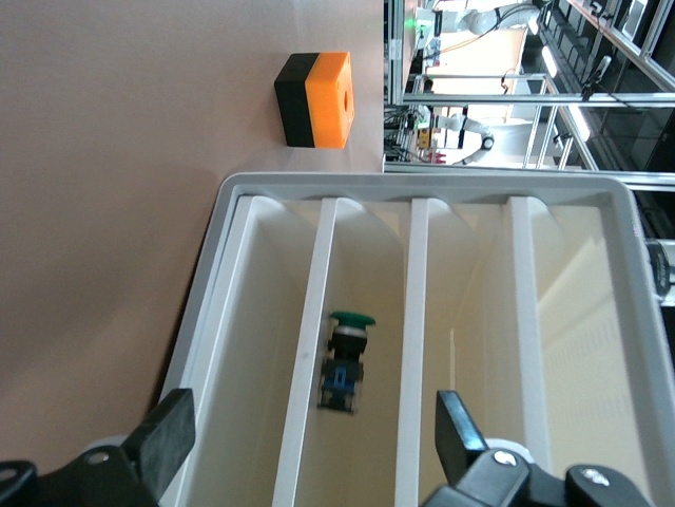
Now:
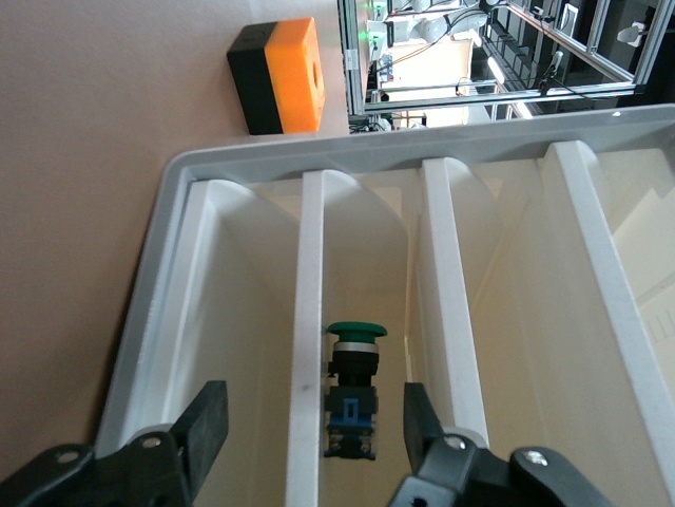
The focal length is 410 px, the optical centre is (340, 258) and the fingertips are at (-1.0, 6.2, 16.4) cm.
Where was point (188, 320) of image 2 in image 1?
[230, 299]
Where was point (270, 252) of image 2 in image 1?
[294, 251]
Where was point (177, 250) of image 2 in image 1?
[226, 248]
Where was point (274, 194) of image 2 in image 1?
[301, 209]
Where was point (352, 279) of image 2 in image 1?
[358, 277]
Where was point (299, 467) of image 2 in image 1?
[294, 412]
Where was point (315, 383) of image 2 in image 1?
[312, 354]
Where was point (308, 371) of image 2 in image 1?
[308, 345]
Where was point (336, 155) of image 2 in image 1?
[349, 188]
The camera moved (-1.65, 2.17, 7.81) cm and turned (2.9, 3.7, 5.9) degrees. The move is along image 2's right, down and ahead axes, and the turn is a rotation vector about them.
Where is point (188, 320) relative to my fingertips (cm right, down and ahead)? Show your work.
In image 1: (230, 299)
Lens distortion: small
Without the rotation = (230, 299) rotated by (-2.9, -3.7, -5.9) degrees = (206, 334)
Disparity in x = 206 - 188 = 18 px
Pixels from centre = 206 - 340 = -134 px
Depth = (focal length * move right - pixels from centre * move ahead) / disparity = (410 * (-1.65) - (-134) * 7.81) / 18 = (-676.5 - (-1046.54)) / 18 = 370.04 / 18 = 20.6 cm
Right of the camera = (x - centre x) * depth / focal length = (188 - 340) * 20.6 / 410 = -7.6 cm
Down from the camera = (y - centre y) * depth / focal length = (320 - 258) * 20.6 / 410 = 3.1 cm
Offset = (right, down, depth) - fingertips = (-7.6, 3.1, 20.6) - (-1.0, 6.2, 16.4) = (-6.6, -3.1, 4.2) cm
If I closed now, would that point be between the fingertips? no
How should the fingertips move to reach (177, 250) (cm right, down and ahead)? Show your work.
In image 1: (226, 248)
Lens distortion: small
Without the rotation = (226, 248) rotated by (-2.9, -3.7, -5.9) degrees = (197, 282)
Disparity in y = 282 - 250 = 32 px
Pixels from centre = 282 - 258 = 24 px
Depth = (focal length * move down - pixels from centre * move ahead) / disparity = (410 * 2.17 - 24 * 7.81) / 32 = (889.7 - 187.44) / 32 = 702.26 / 32 = 21.9 cm
Right of the camera = (x - centre x) * depth / focal length = (177 - 340) * 21.9 / 410 = -8.7 cm
Down from the camera = (y - centre y) * depth / focal length = (250 - 258) * 21.9 / 410 = -0.4 cm
Offset = (right, down, depth) - fingertips = (-8.7, -0.4, 21.9) - (-1.0, 6.2, 16.4) = (-7.7, -6.6, 5.5) cm
If I closed now, would that point be between the fingertips? no
